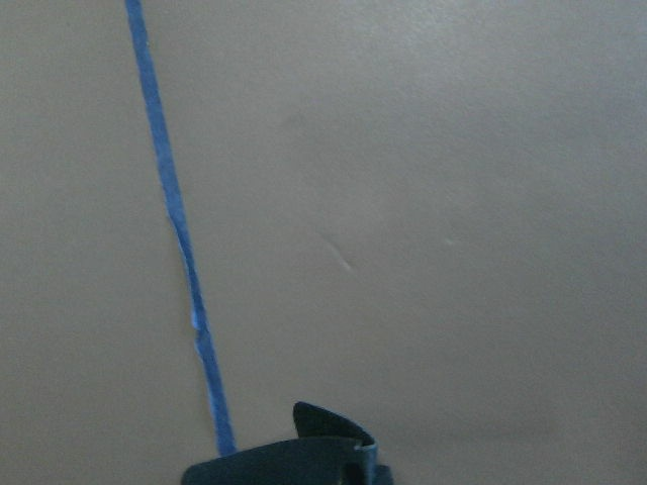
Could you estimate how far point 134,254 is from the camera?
0.244 m

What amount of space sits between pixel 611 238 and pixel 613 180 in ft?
0.074

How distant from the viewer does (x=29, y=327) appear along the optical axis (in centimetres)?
26.3

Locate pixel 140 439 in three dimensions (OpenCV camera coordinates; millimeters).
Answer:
(-93, 100, 235)

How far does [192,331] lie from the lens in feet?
0.755

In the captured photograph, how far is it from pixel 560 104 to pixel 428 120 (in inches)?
2.04

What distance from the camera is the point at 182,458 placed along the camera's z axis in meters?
0.227

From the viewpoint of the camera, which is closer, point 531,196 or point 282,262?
point 531,196

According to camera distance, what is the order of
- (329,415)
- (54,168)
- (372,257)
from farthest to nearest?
1. (54,168)
2. (372,257)
3. (329,415)

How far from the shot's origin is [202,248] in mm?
232

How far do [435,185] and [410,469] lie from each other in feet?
0.390

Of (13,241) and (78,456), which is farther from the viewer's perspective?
(13,241)

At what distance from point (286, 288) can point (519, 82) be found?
133 mm

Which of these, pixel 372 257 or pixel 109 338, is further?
pixel 109 338

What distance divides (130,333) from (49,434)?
7.7 centimetres

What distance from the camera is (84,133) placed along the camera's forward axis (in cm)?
26.0

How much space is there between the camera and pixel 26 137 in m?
0.274

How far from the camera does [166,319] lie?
23.5 cm

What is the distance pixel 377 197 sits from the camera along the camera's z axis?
206mm

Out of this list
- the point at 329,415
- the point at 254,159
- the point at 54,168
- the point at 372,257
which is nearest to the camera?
the point at 329,415

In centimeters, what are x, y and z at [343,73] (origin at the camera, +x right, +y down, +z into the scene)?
(0.8, -7.7, 21.5)

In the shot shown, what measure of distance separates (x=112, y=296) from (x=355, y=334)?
0.435 ft

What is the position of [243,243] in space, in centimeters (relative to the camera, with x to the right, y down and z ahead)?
(-3.9, 0.1, 22.5)
